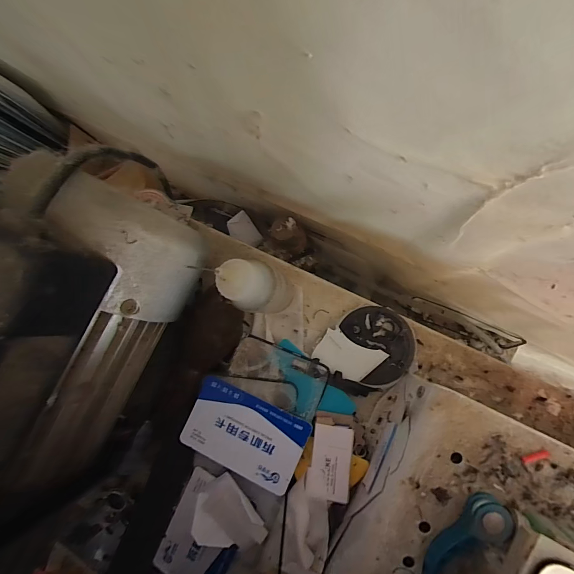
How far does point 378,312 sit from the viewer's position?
25.4 centimetres

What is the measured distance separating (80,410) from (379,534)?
176mm

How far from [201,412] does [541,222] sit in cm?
24.1

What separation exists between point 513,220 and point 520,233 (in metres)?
0.012

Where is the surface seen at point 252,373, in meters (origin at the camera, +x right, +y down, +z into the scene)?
(-0.026, 0.065, 0.247)

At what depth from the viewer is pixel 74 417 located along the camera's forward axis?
18.1cm

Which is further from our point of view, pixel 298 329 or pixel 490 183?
pixel 298 329

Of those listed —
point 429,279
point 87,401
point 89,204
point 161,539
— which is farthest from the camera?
point 429,279

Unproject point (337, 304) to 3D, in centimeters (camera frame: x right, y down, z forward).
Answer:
(4.1, 1.4, 26.4)

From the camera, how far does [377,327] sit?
0.827ft

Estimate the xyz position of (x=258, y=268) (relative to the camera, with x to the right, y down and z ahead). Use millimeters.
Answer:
(-17, -11, 194)

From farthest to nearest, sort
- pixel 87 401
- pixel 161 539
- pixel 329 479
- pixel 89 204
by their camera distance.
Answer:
pixel 161 539 → pixel 329 479 → pixel 87 401 → pixel 89 204

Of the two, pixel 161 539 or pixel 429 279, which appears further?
pixel 429 279

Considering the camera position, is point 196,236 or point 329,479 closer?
point 196,236

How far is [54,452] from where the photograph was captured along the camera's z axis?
0.181 meters

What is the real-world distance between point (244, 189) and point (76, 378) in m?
0.245

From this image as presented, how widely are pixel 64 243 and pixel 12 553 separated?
19.2cm

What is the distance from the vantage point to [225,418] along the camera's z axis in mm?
241

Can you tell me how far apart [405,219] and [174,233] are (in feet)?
0.518

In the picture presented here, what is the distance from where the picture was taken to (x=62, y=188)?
5.69 inches

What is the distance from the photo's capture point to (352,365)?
0.812ft

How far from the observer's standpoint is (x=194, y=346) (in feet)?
0.814

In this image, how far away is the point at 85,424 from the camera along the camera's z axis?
18.5cm
